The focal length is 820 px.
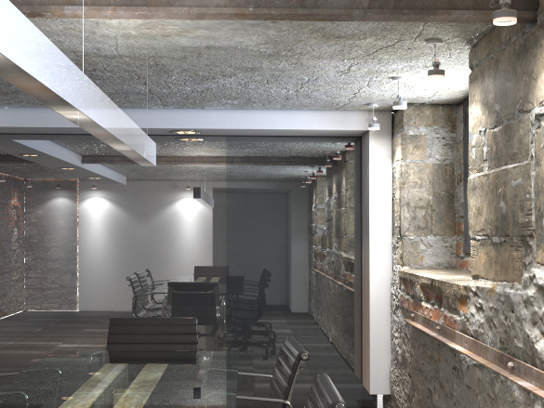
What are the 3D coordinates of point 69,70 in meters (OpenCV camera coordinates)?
(-0.52, -0.34, 2.10)

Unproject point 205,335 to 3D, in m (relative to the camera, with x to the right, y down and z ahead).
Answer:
(-0.49, 0.97, 6.04)

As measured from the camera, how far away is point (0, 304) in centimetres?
600

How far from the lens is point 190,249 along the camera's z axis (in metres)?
6.05

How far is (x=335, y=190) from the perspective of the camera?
6.08 meters

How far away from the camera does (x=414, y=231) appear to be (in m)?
5.37

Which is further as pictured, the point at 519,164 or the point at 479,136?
the point at 479,136

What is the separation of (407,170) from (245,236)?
53.1 inches

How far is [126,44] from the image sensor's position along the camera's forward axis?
3742 millimetres

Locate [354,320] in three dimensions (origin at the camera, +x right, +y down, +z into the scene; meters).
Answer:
(0.61, 0.85, 6.05)

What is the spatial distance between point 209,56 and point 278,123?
5.74 ft

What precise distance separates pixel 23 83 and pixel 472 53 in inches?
94.3

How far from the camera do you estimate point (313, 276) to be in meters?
6.05

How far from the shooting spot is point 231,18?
2.94m

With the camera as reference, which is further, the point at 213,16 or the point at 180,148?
the point at 180,148

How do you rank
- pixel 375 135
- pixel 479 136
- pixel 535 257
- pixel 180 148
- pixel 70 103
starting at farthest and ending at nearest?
pixel 180 148, pixel 375 135, pixel 479 136, pixel 535 257, pixel 70 103

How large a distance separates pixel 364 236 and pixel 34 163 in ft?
8.11

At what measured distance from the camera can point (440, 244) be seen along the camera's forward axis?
212 inches

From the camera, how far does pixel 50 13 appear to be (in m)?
2.88

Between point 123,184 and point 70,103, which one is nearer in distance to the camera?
point 70,103

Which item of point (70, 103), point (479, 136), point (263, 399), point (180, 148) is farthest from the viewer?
point (180, 148)

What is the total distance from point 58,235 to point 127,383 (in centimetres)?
305

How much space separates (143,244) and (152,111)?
1.02 metres
